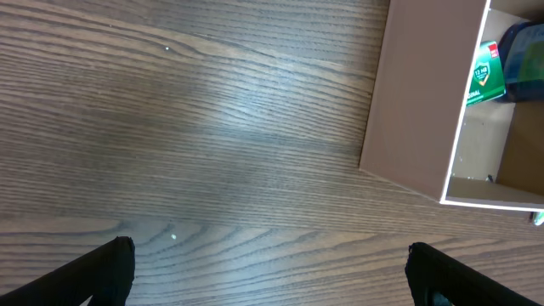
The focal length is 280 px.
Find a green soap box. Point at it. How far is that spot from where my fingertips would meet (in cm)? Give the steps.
Where the fingertips would meet: at (269, 251), depth ≈ 9.5 cm
Green soap box: at (488, 88), depth ≈ 26.4 cm
Ahead = object depth - fingertip depth = 26.4 - 9.5 = 16.9 cm
Right of the fingertips ≈ 20.9 cm
Down from the fingertips ≈ -9.7 cm
Total distance = sqrt(ahead^2 + right^2 + down^2) = sqrt(16.9^2 + 20.9^2 + (-9.7)^2) = 28.6 cm
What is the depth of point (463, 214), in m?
0.322
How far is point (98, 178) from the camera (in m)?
0.223
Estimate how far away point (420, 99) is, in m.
0.207
